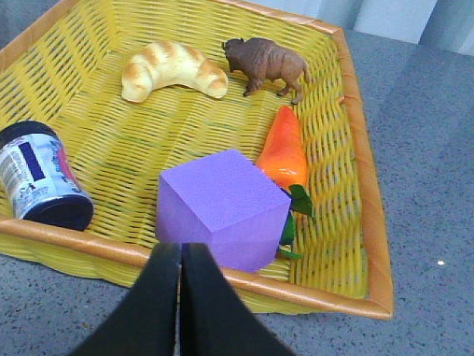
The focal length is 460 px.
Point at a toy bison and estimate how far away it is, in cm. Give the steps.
Location: (260, 58)
Endpoints: (228, 62), (307, 76)
Size in pixels = sqrt((307 - 228)**2 + (76 - 62)**2) = 80 px
Actual size ~ 8.2 cm
Depth = focal length * actual size / size in pixels = 460 * 8.2 / 80 = 47.1 cm
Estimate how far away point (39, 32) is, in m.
0.394
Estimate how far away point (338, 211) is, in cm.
31.4
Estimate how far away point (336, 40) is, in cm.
49.7
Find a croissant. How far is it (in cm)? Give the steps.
Location: (165, 64)
Endpoints: (122, 73), (219, 67)
Size in pixels = sqrt((219 - 122)**2 + (73 - 67)**2) = 97 px
Actual size ~ 10.2 cm
Depth = focal length * actual size / size in pixels = 460 * 10.2 / 97 = 48.4 cm
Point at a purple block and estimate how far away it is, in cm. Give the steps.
Location: (218, 203)
Endpoints: (158, 187), (284, 224)
Size in pixels = sqrt((284 - 158)**2 + (224 - 187)**2) = 131 px
Actual size ~ 8.3 cm
Depth = focal length * actual size / size in pixels = 460 * 8.3 / 131 = 29.1 cm
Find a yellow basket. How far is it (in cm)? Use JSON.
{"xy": [55, 77], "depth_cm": 41.1}
